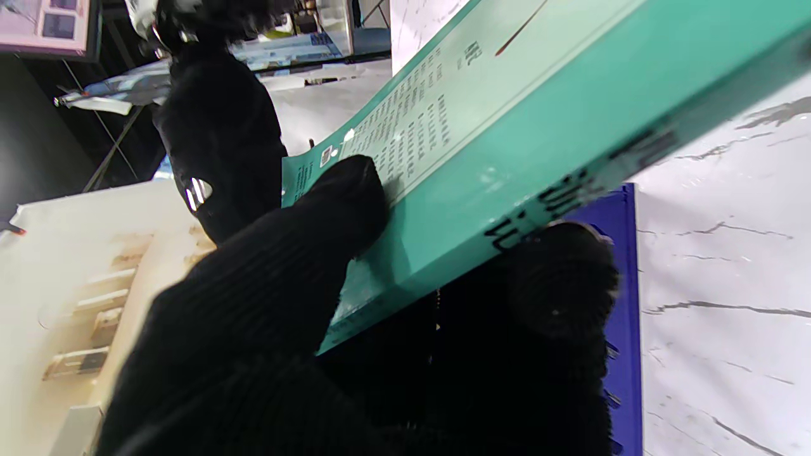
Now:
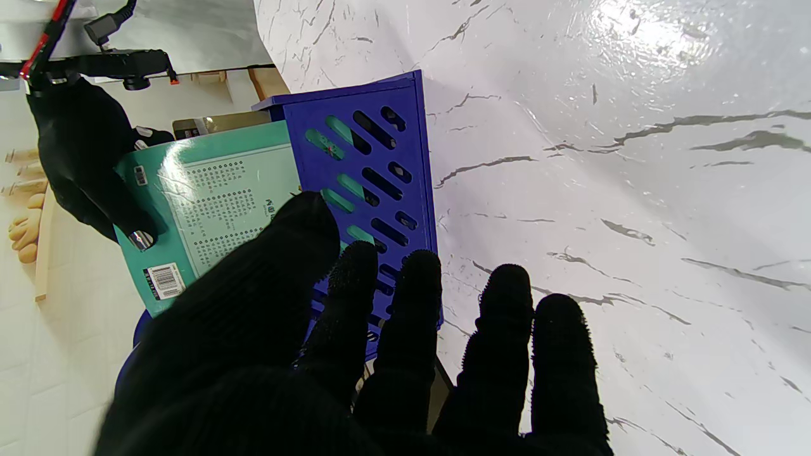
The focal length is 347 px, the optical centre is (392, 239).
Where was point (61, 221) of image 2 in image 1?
hidden
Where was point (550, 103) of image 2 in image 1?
out of view
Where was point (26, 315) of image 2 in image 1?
hidden
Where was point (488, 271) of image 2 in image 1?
[744, 438]
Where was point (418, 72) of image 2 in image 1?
[630, 185]
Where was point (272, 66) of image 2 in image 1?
hidden
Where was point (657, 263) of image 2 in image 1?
out of view
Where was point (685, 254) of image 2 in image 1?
out of view
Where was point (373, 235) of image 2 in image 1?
hidden
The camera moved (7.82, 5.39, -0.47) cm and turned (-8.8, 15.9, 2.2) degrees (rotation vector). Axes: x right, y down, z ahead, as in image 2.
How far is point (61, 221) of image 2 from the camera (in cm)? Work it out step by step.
Same point in image 1: hidden, so can't triangulate
Estimated depth ~ 68.9 cm
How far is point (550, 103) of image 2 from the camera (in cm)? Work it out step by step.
Same point in image 1: out of view, so can't triangulate
Estimated depth ~ 19.3 cm
